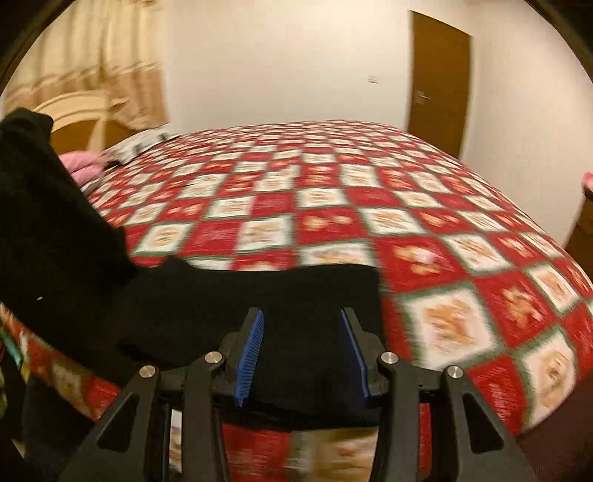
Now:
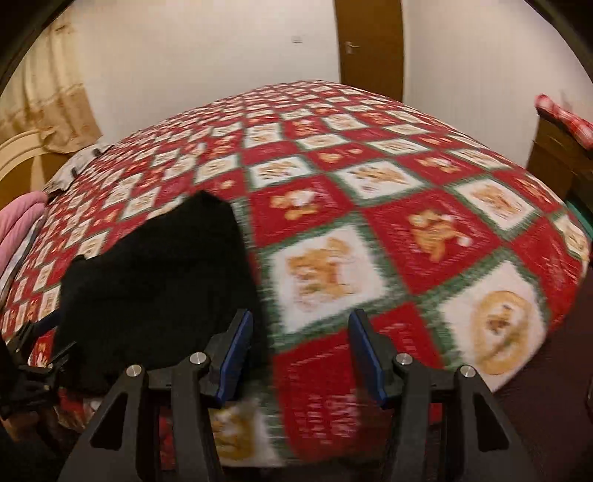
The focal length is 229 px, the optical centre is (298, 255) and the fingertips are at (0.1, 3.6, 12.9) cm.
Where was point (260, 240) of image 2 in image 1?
[395, 287]
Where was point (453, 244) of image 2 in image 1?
[530, 317]
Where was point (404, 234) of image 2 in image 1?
[501, 304]
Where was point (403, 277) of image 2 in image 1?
[504, 336]
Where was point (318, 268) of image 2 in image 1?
[448, 321]
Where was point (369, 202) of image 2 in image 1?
[477, 274]
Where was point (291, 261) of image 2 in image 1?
[426, 311]
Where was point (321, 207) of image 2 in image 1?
[441, 268]
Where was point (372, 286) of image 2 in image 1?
[487, 340]
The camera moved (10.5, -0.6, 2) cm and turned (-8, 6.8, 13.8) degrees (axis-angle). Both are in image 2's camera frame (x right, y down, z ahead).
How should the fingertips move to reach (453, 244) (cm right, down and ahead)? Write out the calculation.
Match in image 1: (530, 317)
Lens distortion: too large to triangulate
Depth by eye ≈ 13.8 cm
Right of the camera ≈ 11.3 cm
Down from the camera ≈ -0.8 cm
Offset = (right, down, depth) - fingertips = (11.3, -0.8, 13.8) - (0.1, 3.6, 12.9) = (11.2, -4.4, 0.9) cm
Between the fingers? no
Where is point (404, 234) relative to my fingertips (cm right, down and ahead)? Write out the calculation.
Match in image 1: (501, 304)
Lens distortion: too large to triangulate
Depth by eye ≈ 15.9 cm
Right of the camera ≈ 8.0 cm
Down from the camera ≈ -1.6 cm
Offset = (right, down, depth) - fingertips = (8.0, -1.6, 15.9) - (0.1, 3.6, 12.9) = (7.9, -5.2, 3.0) cm
Between the fingers? no
